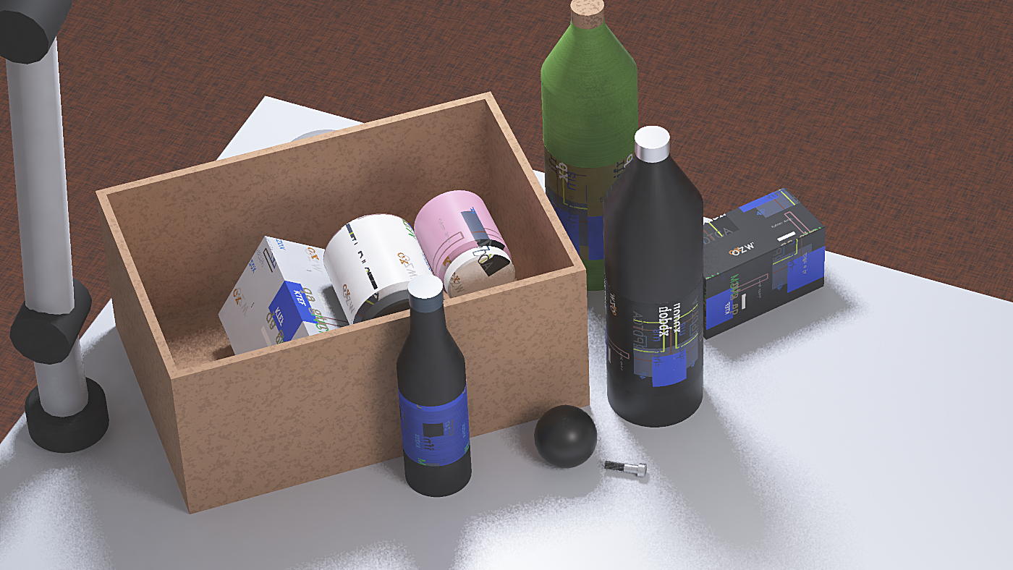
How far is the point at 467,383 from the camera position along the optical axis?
129.70 inches

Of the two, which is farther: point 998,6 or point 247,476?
point 998,6

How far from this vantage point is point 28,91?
3.060m

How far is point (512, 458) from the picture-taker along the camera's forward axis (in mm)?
3322

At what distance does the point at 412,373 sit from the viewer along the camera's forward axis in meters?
3.195

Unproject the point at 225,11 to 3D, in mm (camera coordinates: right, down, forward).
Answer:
(-373, -362, 4887)

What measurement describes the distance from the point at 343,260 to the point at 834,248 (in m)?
1.328

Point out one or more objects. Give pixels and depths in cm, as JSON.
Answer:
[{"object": "bottle", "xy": [653, 287], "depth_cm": 322.4}]

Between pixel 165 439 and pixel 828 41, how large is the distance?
171.0 cm

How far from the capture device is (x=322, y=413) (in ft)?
10.689

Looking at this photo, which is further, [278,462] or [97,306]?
[97,306]

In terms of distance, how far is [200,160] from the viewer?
15.327 feet

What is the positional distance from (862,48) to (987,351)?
143.5 cm

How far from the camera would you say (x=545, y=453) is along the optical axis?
3.283 metres

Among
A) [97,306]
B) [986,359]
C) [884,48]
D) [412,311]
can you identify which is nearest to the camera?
[412,311]

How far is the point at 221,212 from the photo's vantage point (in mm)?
3407

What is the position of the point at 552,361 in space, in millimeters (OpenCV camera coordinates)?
(41, 69, 3313)

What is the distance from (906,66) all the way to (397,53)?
661mm
